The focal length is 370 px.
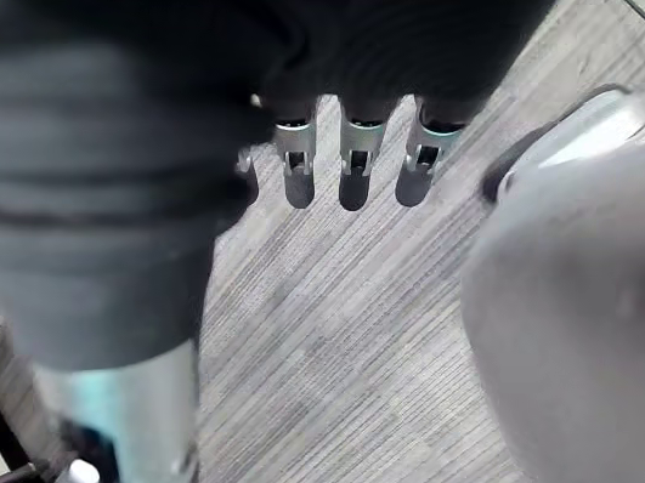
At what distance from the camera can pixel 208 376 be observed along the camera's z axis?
71.5cm

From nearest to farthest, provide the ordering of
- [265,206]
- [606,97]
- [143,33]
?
[143,33] → [606,97] → [265,206]

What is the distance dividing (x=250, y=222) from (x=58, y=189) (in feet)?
2.107

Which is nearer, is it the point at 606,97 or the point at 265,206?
the point at 606,97

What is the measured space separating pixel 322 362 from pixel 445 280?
24.8cm

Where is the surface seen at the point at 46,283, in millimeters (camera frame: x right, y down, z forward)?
(-41, 6, 51)

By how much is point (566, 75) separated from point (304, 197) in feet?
1.673

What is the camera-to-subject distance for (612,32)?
505mm

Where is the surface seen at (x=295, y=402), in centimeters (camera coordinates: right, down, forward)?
(-4.9, 29.5, 65.0)

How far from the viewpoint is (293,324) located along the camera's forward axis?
653 mm

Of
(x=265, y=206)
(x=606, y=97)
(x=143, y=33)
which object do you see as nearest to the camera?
(x=143, y=33)

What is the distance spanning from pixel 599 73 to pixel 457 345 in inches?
15.92

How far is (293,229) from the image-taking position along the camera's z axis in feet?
2.138

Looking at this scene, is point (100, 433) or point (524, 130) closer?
point (100, 433)

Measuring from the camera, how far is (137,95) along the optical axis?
45mm

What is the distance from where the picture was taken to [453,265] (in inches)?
22.51

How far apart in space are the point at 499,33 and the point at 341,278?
0.563 meters

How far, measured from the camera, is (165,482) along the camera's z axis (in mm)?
71

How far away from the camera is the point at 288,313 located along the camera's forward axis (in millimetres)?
656

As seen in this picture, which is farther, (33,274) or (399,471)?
(399,471)

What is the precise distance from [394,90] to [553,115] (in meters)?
0.544

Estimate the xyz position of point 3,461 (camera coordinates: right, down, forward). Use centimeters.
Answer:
(-83.6, 57.6, 85.1)

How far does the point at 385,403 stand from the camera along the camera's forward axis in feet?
1.969
